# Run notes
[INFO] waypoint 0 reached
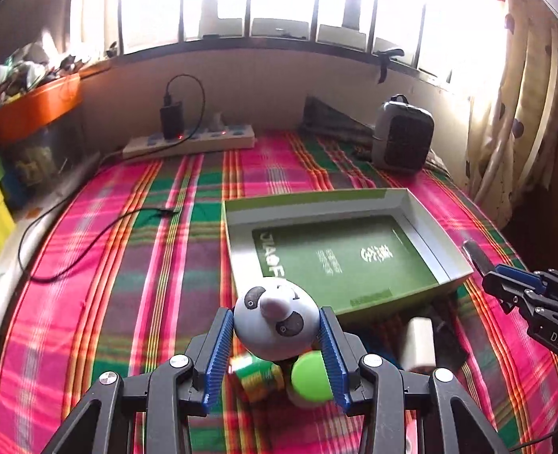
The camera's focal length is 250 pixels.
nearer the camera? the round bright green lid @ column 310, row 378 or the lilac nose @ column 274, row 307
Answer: the lilac nose
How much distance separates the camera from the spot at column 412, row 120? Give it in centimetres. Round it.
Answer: 35 cm
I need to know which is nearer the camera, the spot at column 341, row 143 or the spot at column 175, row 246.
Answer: the spot at column 175, row 246
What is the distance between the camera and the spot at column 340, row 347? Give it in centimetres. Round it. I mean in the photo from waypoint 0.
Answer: 8 cm
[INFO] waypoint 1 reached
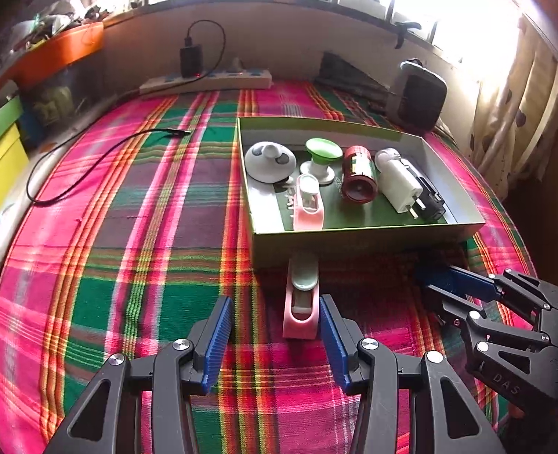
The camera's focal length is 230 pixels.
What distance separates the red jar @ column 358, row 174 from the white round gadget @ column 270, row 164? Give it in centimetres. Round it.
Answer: 7 cm
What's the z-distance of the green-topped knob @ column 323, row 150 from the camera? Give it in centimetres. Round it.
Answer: 18 cm
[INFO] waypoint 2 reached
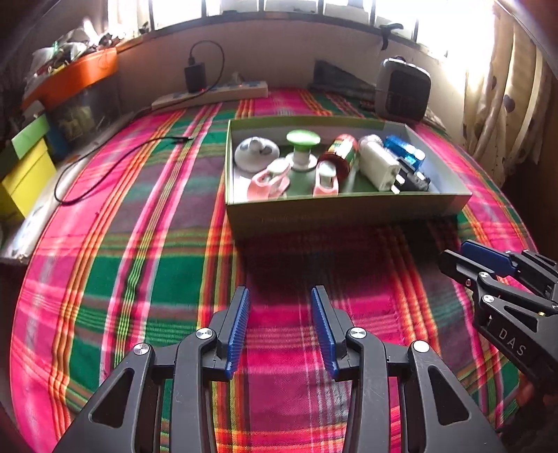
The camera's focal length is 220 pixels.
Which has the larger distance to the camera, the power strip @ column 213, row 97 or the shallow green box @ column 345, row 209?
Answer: the power strip
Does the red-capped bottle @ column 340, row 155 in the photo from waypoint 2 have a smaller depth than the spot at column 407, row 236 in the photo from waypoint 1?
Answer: no
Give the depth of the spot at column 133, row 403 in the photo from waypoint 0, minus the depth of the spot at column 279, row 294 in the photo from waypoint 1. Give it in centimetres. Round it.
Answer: -8 cm
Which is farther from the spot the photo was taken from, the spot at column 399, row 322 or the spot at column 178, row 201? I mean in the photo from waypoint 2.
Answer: the spot at column 178, row 201
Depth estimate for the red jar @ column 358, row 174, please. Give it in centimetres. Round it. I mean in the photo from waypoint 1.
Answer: 17 cm
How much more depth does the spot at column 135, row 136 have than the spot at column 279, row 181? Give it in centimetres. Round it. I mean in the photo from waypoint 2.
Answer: 12 cm
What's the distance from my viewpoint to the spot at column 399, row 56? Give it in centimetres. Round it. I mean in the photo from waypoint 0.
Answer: 46 cm
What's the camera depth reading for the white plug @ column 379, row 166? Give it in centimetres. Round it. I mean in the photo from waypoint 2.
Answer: 18 cm
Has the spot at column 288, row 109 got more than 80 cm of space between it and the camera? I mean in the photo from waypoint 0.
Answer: no
